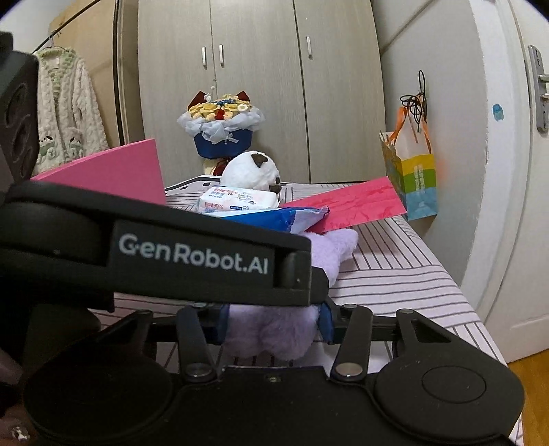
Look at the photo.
Q1. I'd like the distance from the camera to the spot at (208, 310). Roughly is fine. Reply in plain English.
A1. Seen from the camera, the spot at (208, 310) lies at a depth of 10 cm.

Q2. what's the real distance the spot at (208, 310) to the spot at (213, 433)
Roughly is fine. Reply in plain English.
A2. The 3D distance between the spot at (208, 310) and the spot at (213, 433) comes to 7 cm.

Q3. Does the spot at (213, 433) appear closer to the camera than the spot at (301, 163) in this picture?
A3. Yes

